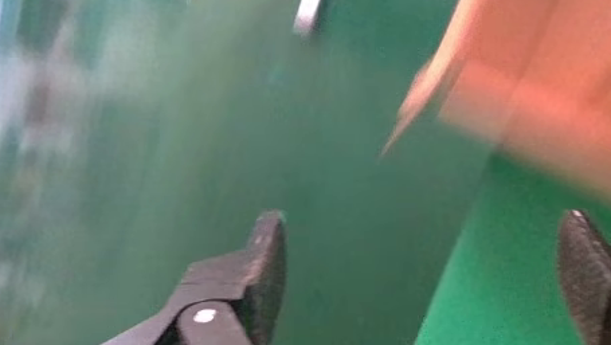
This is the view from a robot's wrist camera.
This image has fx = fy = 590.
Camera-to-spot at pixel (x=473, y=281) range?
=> 31.2 centimetres.
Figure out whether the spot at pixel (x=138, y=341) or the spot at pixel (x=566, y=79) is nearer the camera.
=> The spot at pixel (x=138, y=341).
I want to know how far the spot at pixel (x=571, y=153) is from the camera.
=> 27.1 centimetres.
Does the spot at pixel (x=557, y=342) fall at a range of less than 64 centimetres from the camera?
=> Yes.
